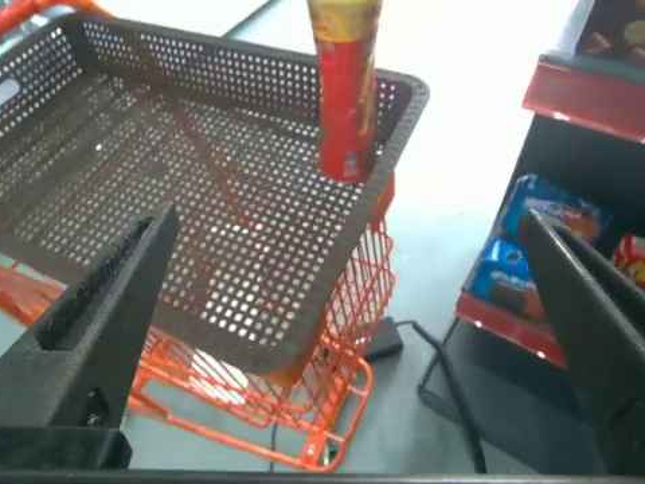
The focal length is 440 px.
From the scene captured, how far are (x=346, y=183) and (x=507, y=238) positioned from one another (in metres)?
0.41

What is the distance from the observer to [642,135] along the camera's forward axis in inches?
15.31

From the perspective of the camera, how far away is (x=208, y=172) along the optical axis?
1.746 feet

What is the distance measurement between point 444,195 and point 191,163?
110.9 centimetres

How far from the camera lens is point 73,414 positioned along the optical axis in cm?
7.2

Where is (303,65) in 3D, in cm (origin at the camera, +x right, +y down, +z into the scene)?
(-2.2, -19.9, 50.6)

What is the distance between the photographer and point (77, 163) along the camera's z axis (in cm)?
55.1

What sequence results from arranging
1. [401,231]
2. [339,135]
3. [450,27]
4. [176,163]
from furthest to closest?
[450,27]
[401,231]
[176,163]
[339,135]

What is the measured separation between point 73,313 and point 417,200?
1459 mm

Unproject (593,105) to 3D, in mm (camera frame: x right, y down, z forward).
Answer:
(240, -121, 401)

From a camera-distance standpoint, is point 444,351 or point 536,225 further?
point 444,351

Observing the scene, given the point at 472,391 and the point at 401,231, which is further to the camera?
the point at 401,231

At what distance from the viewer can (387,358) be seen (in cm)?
120.8

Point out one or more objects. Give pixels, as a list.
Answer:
- basket (152, 202)

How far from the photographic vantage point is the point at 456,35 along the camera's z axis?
6.609 ft

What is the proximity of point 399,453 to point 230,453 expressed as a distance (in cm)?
42.4

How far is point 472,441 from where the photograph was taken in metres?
1.04

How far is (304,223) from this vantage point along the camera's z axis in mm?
479
